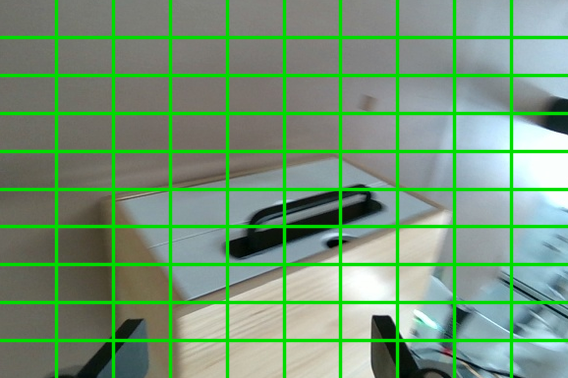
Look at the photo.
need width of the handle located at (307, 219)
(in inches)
~1.5 inches
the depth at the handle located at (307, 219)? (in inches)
~15.6 inches
